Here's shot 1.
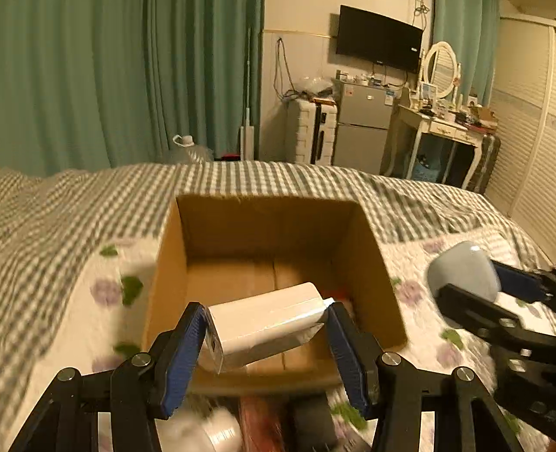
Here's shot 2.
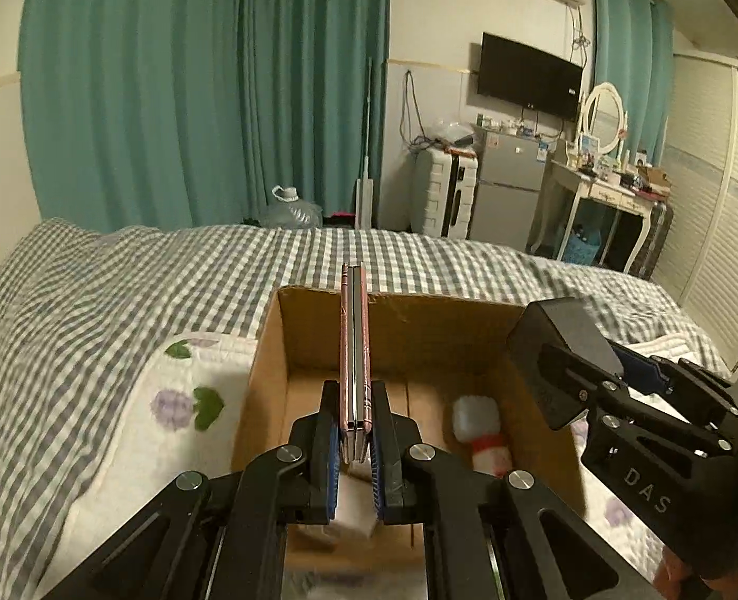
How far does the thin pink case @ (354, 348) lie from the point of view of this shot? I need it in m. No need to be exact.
about 0.1m
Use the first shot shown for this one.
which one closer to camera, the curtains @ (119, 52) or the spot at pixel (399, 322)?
the spot at pixel (399, 322)
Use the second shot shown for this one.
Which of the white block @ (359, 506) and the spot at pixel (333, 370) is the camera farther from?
the spot at pixel (333, 370)
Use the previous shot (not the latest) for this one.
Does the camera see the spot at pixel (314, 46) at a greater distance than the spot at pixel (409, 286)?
yes
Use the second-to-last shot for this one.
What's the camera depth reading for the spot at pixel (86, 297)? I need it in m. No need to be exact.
about 0.3m
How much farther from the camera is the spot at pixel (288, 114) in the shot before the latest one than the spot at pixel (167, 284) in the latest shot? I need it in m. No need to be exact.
1.6m
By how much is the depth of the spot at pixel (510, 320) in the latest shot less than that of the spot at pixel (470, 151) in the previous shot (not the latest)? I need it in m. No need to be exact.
1.6m
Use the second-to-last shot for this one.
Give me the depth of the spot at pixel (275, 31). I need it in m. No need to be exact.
about 1.7m
